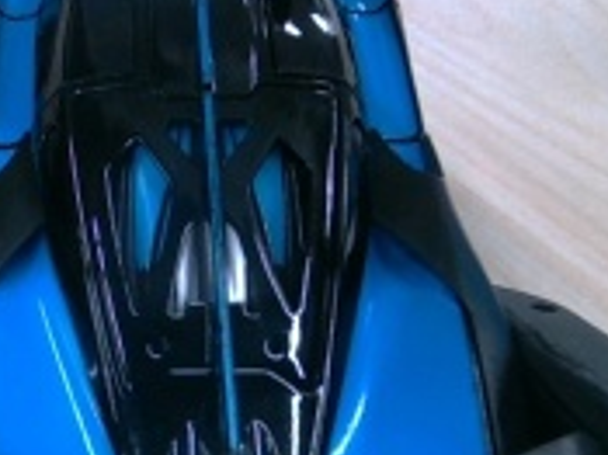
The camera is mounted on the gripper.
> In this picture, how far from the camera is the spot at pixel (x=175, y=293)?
8.0cm
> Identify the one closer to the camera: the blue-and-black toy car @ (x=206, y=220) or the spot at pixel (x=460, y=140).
The blue-and-black toy car @ (x=206, y=220)
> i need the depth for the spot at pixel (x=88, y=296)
8.0cm
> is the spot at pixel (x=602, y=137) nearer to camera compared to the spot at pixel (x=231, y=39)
No
